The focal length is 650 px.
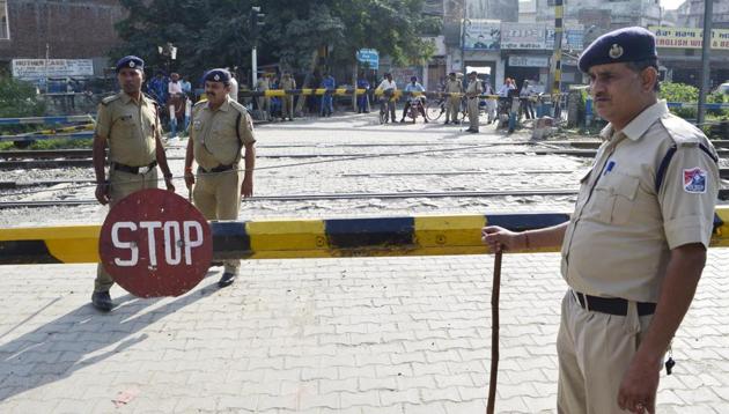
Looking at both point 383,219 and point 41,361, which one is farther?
point 41,361

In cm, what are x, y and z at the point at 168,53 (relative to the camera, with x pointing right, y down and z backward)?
(-765, -598, -2533)

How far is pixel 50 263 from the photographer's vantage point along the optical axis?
3094mm

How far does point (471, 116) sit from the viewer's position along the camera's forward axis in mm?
19219

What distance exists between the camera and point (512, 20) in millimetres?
54062

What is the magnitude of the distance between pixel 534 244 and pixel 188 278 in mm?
1563

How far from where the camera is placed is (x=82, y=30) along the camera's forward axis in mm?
41562

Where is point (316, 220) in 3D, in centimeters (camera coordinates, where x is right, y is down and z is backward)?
(-22, 6, -300)

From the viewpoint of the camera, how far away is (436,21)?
34219mm

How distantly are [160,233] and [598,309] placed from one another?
1.92 m

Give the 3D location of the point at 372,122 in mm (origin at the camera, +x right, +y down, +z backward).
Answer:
(272, -3079, -23516)

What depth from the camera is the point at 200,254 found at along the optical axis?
118 inches

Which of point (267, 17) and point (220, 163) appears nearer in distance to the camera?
point (220, 163)

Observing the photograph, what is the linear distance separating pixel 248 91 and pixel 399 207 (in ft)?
49.3

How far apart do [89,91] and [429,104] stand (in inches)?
711

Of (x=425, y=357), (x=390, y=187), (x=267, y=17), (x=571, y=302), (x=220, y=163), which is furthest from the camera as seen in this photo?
(x=267, y=17)

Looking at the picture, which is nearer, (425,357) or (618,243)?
(618,243)

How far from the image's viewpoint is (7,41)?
39.5 metres

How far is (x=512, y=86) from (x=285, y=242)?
20422mm

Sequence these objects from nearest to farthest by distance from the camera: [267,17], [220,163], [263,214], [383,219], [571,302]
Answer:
[571,302] < [383,219] < [220,163] < [263,214] < [267,17]

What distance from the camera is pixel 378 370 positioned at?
3.89 metres

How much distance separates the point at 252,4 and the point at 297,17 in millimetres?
2082

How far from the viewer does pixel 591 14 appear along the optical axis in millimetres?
50188
